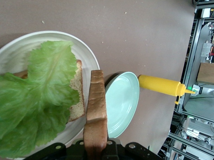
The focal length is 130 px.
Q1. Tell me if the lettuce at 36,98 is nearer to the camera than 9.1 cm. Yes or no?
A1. No

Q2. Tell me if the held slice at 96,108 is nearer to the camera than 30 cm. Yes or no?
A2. Yes

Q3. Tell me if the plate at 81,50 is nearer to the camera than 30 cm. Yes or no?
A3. Yes

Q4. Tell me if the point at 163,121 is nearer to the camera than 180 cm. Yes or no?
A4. Yes

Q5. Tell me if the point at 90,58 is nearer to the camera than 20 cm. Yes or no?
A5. No

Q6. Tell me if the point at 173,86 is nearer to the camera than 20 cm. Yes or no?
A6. No

